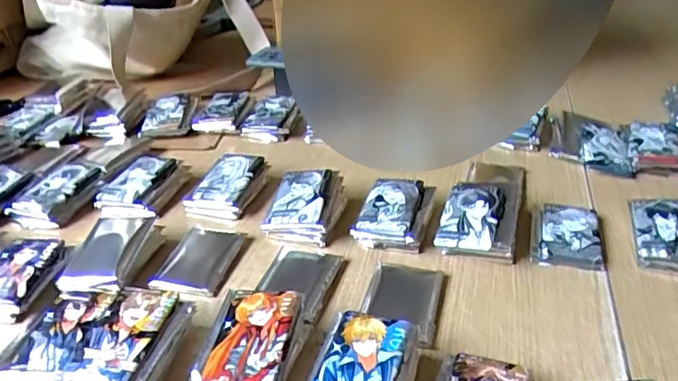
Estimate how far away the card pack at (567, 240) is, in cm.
54.9
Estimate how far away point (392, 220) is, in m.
0.553
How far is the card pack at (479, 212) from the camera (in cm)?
54.9
